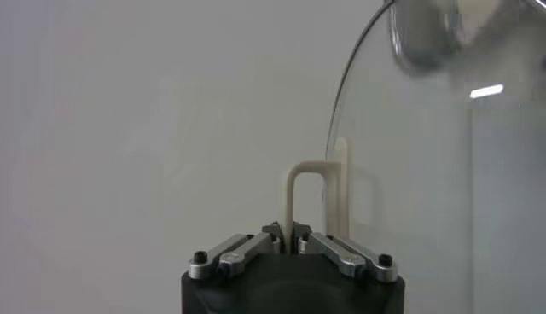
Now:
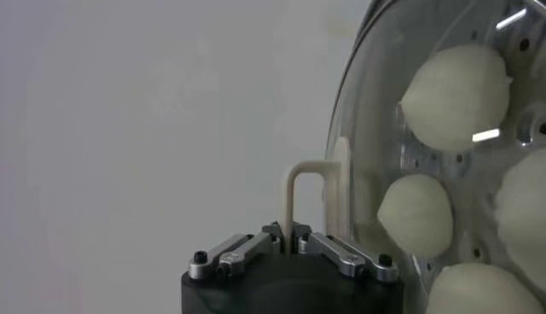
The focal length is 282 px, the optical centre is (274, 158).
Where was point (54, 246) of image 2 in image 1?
[133, 74]
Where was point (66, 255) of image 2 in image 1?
[143, 81]
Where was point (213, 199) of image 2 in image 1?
[265, 37]
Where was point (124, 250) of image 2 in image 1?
[190, 79]
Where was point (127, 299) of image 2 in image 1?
[193, 118]
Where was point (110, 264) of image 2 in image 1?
[179, 90]
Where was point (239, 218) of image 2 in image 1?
[287, 54]
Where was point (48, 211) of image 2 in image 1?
[126, 45]
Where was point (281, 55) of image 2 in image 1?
out of view
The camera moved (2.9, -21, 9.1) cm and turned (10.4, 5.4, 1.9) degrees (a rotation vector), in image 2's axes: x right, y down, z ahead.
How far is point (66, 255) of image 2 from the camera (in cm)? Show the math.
In image 1: (143, 81)
Lens distortion: small
With the camera's turn undone = (143, 81) rotated by (-10.4, -5.4, -1.9) degrees = (112, 136)
Disparity in y = 136 - 255 = -119 px
Pixels from centre = 136 - 158 = -22 px
Depth = (focal length * move down - pixels from centre * move ahead) / disparity = (282 * (-21) - (-22) * 9.1) / (-119) = (-5922 - (-200.2)) / (-119) = -5721.8 / (-119) = 48.1 cm
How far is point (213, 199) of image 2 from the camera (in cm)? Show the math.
In image 1: (265, 37)
Lens distortion: small
With the camera's turn undone = (265, 37) rotated by (-10.4, -5.4, -1.9) degrees = (236, 94)
Disparity in y = 94 - 199 = -105 px
Pixels from centre = 94 - 158 = -64 px
Depth = (focal length * move down - pixels from centre * move ahead) / disparity = (282 * (-21) - (-64) * 9.1) / (-105) = (-5922 - (-582.4)) / (-105) = -5339.6 / (-105) = 50.9 cm
